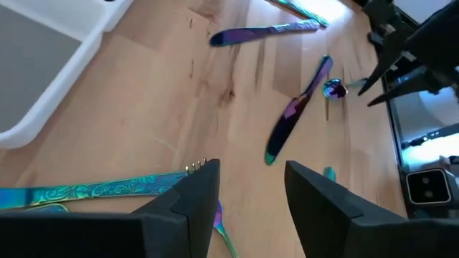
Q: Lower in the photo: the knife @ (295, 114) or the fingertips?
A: the fingertips
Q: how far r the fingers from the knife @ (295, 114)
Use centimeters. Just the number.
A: 19.5
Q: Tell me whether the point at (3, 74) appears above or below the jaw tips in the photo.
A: above
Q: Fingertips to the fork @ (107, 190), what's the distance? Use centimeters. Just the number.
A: 11.7
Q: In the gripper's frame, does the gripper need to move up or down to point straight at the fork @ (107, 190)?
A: down
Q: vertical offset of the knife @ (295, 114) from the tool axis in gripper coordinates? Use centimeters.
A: down 2.3
